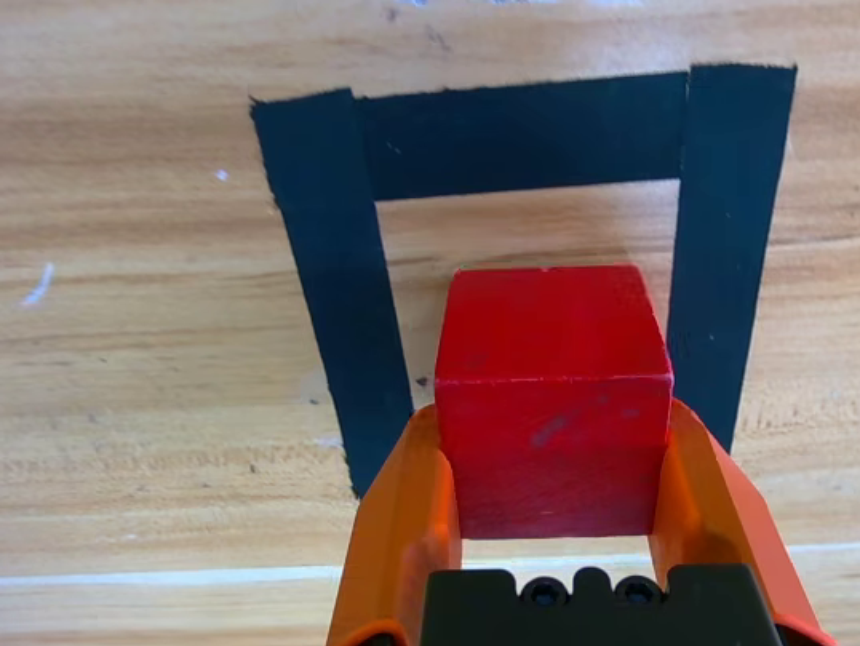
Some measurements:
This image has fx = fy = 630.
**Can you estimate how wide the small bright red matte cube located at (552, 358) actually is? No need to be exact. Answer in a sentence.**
The width across the small bright red matte cube located at (552, 358) works out to 4 cm.

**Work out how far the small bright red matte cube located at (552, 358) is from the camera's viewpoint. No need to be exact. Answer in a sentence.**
From where the picture was taken, the small bright red matte cube located at (552, 358) is about 11 cm away.

